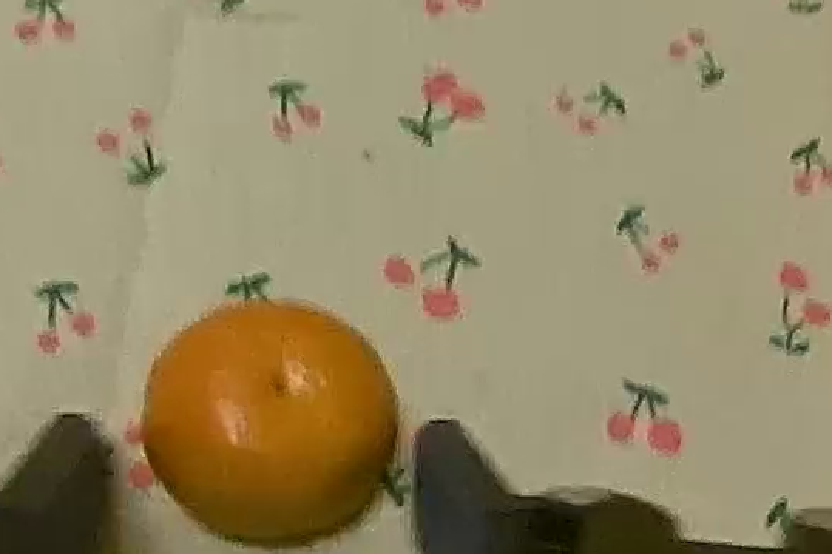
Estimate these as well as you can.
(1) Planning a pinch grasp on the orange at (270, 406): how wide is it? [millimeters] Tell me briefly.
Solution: The real-world width of the orange at (270, 406) is close to 34 millimeters.
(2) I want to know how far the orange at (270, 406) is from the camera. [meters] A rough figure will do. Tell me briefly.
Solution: In camera coordinates, the orange at (270, 406) has a depth of 0.14 meters.
